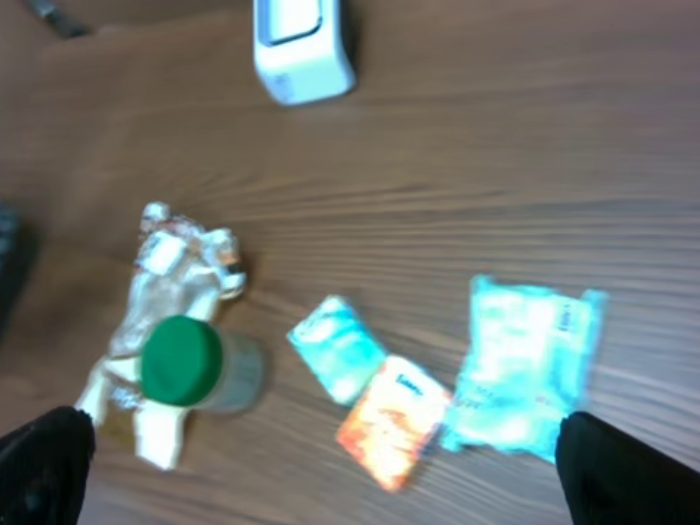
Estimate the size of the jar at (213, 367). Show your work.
True span ≈ 9.6 cm
Edges: (142, 353), (262, 377)
Span in pixels = √((262 − 142)² + (377 − 353)²) = 122 px
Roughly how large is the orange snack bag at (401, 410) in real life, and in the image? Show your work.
True span ≈ 7.3 cm
Edges: (365, 466), (426, 374)
Span in pixels = √((426 − 365)² + (466 − 374)²) = 110 px
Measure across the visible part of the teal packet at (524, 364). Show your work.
True span ≈ 10.7 cm
Edges: (508, 453), (539, 288)
Span in pixels = √((539 − 508)² + (453 − 288)²) = 168 px
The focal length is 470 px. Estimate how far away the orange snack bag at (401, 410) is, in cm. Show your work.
Depth = focal length × true span ÷ span in pixels = 470 × 7.3 ÷ 110 = 31.2 cm
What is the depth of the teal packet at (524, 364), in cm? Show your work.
Depth = focal length × true span ÷ span in pixels = 470 × 10.7 ÷ 168 = 29.9 cm
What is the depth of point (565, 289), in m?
0.323
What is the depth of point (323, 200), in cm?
44.6
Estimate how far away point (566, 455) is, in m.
0.093
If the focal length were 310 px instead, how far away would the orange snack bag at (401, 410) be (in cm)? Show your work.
Depth = focal length × true span ÷ span in pixels = 310 × 7.3 ÷ 110 = 20.6 cm
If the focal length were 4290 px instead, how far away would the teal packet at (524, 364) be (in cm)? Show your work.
Depth = focal length × true span ÷ span in pixels = 4290 × 10.7 ÷ 168 = 273.2 cm
